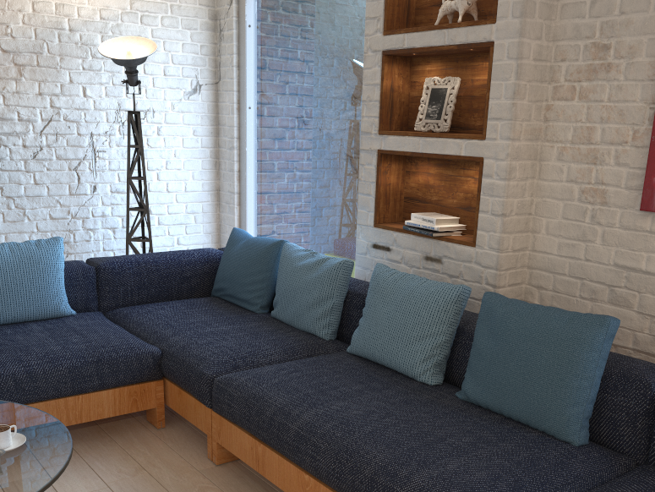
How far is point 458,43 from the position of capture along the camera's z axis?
10.5ft

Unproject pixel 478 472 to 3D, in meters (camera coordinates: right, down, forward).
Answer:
(0.44, 0.65, 2.05)

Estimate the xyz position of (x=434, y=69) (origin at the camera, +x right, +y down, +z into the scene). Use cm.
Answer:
(50, -80, 356)

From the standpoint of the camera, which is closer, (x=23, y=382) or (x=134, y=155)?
(x=23, y=382)

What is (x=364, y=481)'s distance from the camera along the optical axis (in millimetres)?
2134

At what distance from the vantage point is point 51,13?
4575 millimetres

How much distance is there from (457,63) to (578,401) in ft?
5.74

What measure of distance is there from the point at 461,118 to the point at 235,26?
7.05ft

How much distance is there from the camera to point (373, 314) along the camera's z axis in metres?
3.05

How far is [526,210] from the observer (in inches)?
122

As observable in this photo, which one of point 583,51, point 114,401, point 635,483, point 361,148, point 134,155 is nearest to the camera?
point 635,483

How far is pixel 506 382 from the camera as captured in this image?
2460 mm

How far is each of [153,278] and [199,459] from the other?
1.31 m

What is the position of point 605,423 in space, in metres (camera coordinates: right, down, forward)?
(0.91, 0.58, 2.33)

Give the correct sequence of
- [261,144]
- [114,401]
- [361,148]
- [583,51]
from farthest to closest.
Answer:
[261,144] > [361,148] > [114,401] > [583,51]

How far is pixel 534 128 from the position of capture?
3057 mm

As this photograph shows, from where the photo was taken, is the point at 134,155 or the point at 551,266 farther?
the point at 134,155

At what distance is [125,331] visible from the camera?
3.50m

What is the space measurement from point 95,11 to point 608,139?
325 centimetres

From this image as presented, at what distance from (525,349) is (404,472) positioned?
64 centimetres

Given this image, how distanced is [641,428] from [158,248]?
3.64 meters

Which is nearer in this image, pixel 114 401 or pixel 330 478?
pixel 330 478

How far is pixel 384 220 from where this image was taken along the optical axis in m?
3.72
